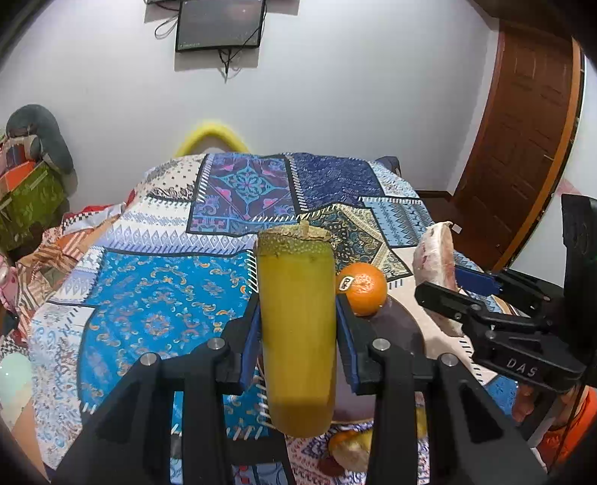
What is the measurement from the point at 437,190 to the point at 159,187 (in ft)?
7.30

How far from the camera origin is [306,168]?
544 millimetres

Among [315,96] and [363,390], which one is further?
[315,96]

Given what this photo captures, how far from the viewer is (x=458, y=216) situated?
1745mm

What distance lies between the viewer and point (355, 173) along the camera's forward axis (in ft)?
1.74

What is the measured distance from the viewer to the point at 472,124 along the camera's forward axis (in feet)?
4.71

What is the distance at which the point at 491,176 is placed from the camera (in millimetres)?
1403

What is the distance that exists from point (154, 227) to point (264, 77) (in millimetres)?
1002

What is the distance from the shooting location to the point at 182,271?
304mm

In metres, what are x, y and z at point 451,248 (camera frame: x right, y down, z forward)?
(0.117, 0.005, 0.151)

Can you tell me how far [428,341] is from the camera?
256 millimetres

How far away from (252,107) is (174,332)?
1137mm

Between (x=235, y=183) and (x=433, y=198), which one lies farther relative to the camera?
(x=433, y=198)

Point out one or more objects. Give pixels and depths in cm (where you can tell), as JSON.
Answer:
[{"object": "patchwork cloth", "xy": [167, 292], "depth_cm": 26.2}, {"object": "orange", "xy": [363, 288], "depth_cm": 25.6}, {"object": "wooden door", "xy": [526, 149]}, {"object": "dark round plate", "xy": [398, 330], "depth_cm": 25.7}]

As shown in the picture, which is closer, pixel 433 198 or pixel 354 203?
pixel 354 203

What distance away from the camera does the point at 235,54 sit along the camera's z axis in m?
0.80

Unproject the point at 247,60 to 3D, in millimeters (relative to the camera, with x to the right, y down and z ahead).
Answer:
(-250, -881, 850)

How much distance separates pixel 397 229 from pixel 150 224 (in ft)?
1.53
